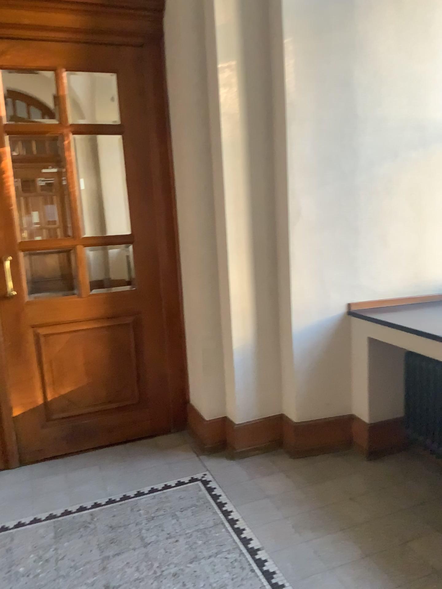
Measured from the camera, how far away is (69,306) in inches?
125

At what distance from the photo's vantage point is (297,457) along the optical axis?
9.98 feet

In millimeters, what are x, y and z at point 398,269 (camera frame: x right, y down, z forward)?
(1144, -121, 3121)

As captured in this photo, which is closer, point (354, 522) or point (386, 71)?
point (354, 522)

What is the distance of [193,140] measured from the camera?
9.59ft

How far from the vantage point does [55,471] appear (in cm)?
303

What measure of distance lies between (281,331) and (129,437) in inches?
52.9

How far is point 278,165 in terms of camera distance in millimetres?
2863

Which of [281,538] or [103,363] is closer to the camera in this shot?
[281,538]

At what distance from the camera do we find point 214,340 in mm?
3160

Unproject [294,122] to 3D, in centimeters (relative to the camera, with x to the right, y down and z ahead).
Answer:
(43, -96, 281)

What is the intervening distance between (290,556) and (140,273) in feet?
6.35

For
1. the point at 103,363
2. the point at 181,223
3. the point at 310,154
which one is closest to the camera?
the point at 310,154

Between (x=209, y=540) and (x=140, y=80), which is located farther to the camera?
(x=140, y=80)

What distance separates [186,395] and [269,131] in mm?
1876

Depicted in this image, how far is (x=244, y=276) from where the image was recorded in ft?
9.92

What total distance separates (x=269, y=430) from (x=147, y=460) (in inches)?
31.8

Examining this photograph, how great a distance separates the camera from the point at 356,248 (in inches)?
119

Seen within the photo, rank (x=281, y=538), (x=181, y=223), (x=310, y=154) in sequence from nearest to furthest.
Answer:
(x=281, y=538) < (x=310, y=154) < (x=181, y=223)

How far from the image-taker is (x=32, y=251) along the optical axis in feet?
9.99

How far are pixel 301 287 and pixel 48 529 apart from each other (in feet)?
6.27

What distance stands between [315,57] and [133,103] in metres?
1.16

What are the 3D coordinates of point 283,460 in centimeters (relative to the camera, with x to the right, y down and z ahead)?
(39, 107, 302)
